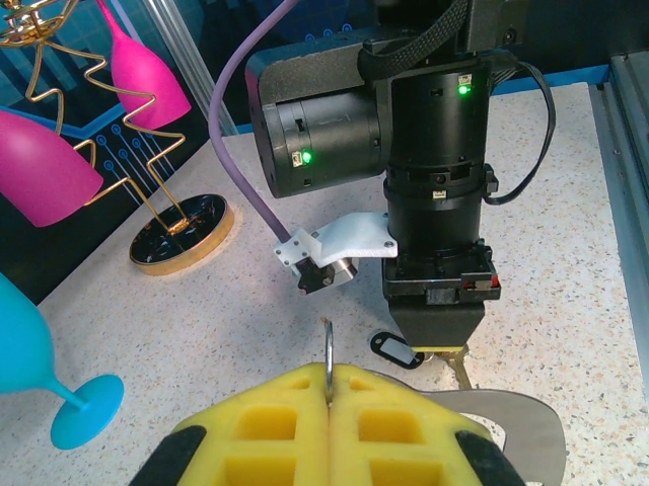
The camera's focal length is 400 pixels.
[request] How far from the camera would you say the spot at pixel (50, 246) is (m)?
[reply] 0.60 m.
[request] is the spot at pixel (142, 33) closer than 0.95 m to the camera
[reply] Yes.
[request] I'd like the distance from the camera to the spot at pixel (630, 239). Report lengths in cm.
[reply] 33 cm.
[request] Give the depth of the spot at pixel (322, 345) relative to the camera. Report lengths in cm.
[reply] 35 cm.
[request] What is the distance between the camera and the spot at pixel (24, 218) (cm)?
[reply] 57 cm.
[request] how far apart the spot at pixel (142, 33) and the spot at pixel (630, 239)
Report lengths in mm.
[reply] 822 mm.
